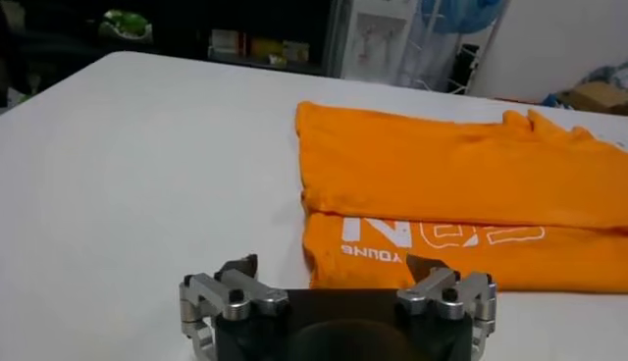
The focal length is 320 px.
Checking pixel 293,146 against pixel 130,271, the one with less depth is pixel 130,271.
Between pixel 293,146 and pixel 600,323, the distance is 309 mm.
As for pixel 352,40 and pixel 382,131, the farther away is pixel 352,40.
